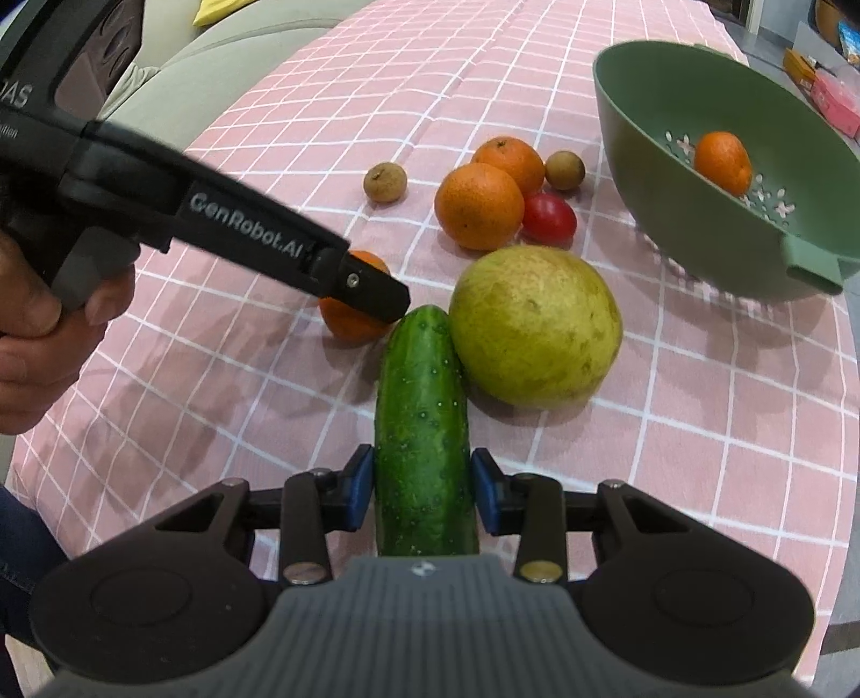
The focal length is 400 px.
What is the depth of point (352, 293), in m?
0.13
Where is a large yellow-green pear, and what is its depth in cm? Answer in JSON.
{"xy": [536, 321], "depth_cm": 13.0}
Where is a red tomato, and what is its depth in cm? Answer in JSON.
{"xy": [547, 222], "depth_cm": 19.4}
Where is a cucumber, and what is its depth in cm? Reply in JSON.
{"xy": [425, 505], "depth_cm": 11.3}
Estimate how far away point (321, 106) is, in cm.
32.6
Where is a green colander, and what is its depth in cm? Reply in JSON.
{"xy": [759, 238], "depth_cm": 11.1}
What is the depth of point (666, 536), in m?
0.06
